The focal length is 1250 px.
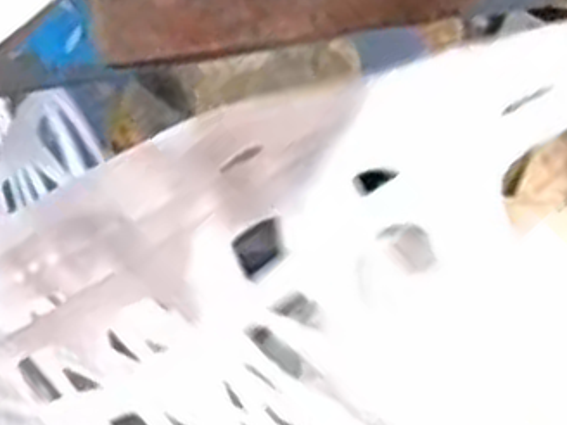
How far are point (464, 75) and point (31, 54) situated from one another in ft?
0.739

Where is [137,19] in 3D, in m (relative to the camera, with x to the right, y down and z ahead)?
(-0.070, -0.092, 0.588)

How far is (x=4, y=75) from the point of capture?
0.588 m

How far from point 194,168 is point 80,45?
0.339 ft

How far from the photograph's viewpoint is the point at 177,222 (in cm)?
54.3

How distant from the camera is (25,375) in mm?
601

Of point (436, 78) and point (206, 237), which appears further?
point (206, 237)

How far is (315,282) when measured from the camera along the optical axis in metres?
0.496

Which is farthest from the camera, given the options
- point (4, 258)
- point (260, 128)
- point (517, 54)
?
point (4, 258)

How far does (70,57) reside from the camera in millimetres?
592

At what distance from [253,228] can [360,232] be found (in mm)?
57

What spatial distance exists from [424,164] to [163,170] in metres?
0.126

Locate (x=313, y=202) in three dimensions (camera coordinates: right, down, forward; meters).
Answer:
(0.012, -0.004, 0.510)

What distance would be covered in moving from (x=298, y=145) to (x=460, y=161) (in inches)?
3.02

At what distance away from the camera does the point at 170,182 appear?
0.541 m

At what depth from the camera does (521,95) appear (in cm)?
45.6

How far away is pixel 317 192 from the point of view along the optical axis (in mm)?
508

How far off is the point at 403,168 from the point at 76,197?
166 millimetres

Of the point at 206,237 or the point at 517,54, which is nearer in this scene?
the point at 517,54

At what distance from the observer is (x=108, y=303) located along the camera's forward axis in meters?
0.572

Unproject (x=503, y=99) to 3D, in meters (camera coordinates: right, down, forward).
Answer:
(0.080, -0.041, 0.459)

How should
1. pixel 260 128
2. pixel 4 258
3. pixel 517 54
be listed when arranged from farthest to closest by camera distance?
pixel 4 258 → pixel 260 128 → pixel 517 54

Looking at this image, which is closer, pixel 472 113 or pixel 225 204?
pixel 472 113
